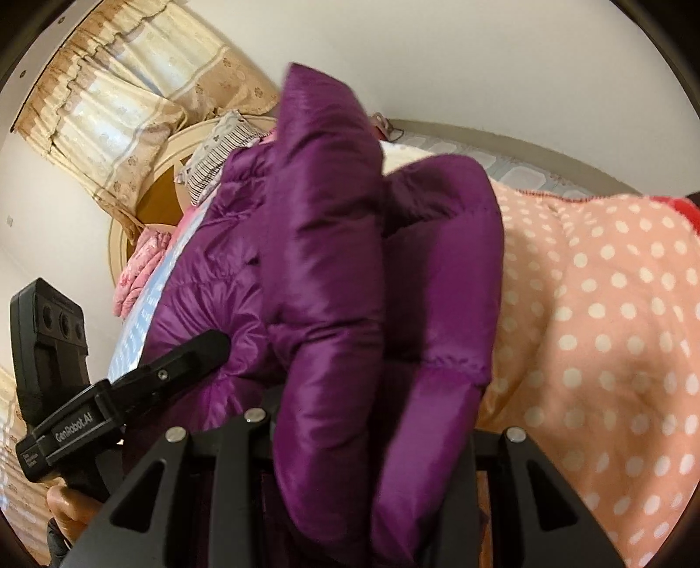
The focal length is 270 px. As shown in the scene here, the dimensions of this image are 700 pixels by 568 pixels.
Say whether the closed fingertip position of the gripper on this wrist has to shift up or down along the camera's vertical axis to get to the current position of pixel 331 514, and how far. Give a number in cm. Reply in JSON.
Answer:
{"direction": "down", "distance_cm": 1.8}

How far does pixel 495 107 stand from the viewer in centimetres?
75.9

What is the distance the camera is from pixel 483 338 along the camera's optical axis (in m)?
0.064

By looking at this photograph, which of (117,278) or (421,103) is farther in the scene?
(117,278)

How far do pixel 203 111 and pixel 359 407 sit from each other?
1.765 meters

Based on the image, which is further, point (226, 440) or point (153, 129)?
point (153, 129)

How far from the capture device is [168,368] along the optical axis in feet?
0.364

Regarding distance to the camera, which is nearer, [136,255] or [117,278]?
[136,255]

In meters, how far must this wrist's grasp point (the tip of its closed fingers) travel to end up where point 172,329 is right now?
0.105

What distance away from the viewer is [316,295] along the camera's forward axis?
0.211 feet

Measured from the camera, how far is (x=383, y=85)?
1.213 meters

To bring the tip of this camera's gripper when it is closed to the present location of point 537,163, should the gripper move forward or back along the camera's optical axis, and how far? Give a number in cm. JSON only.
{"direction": "forward", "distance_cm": 67.2}

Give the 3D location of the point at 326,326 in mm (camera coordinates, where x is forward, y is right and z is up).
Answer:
(63, -3, -6)

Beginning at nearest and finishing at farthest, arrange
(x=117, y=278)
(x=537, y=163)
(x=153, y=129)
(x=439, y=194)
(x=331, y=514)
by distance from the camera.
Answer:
(x=331, y=514), (x=439, y=194), (x=537, y=163), (x=153, y=129), (x=117, y=278)

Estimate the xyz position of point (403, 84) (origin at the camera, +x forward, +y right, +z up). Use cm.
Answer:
(108.6, 33.5, 115.7)

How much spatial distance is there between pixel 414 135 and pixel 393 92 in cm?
33.9

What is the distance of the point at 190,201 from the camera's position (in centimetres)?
140.2

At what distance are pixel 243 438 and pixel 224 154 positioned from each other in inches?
58.68

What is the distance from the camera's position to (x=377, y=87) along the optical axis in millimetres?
1274

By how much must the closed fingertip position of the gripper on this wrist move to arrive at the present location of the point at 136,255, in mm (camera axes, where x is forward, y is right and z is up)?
(1091, -1186, 289)

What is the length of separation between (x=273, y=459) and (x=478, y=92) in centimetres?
127.7

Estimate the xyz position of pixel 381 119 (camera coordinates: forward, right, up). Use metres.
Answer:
(1.381, 0.247, 1.102)

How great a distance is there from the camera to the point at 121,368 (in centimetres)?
79.6

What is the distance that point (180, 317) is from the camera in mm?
139

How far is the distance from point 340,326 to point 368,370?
13mm

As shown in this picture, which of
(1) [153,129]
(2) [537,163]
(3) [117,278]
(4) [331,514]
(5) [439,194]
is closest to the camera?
(4) [331,514]

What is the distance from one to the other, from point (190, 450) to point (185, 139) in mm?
1701
